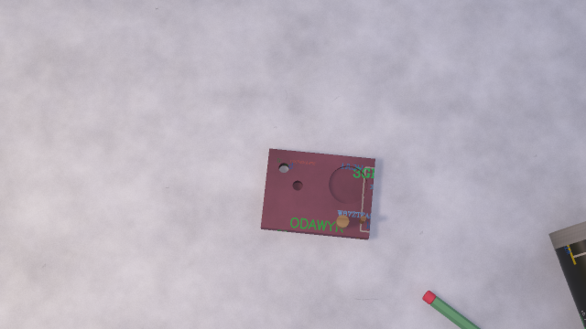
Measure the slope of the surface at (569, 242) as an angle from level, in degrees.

55°

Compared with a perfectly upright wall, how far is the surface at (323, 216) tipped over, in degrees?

90°

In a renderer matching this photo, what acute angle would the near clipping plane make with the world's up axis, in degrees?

78°

